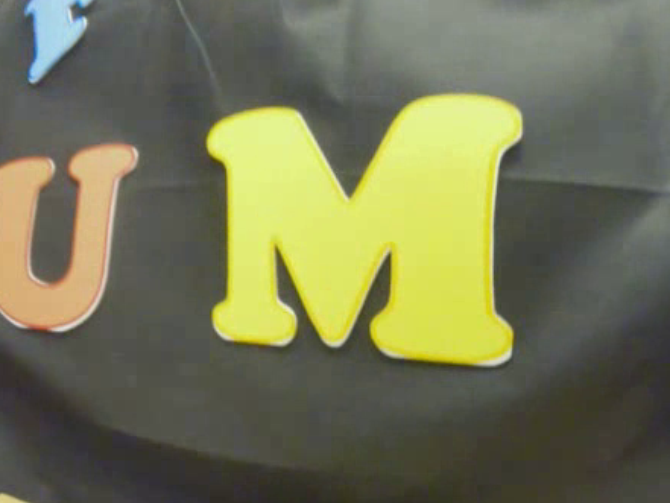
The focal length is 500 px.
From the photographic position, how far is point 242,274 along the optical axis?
1.844ft

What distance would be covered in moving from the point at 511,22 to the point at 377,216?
326 millimetres

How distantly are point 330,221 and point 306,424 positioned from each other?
0.876 ft

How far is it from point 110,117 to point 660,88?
736mm

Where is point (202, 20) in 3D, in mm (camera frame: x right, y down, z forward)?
(-205, -395, 630)

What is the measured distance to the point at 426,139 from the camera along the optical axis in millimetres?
514

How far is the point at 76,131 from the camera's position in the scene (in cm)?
68.0

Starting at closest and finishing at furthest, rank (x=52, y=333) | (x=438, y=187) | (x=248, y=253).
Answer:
(x=438, y=187)
(x=248, y=253)
(x=52, y=333)

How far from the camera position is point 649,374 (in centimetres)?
42.4

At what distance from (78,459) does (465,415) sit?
61.3 centimetres

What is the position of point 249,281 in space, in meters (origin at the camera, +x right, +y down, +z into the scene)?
(-0.099, 0.038, 0.559)

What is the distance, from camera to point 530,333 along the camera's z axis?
46.5 centimetres

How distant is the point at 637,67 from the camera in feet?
1.497

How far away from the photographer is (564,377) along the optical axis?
452mm

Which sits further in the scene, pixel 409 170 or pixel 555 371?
pixel 409 170

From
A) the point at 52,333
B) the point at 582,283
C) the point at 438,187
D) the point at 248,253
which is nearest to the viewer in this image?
the point at 582,283

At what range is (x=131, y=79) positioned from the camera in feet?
2.180

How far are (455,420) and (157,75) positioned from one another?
2.191 feet

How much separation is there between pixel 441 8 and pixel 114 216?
521 mm

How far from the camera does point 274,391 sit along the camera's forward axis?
547mm

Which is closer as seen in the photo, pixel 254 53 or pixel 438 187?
pixel 438 187

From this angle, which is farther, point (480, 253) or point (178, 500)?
point (178, 500)

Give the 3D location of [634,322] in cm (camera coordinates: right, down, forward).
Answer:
(30.6, 7.3, 42.7)
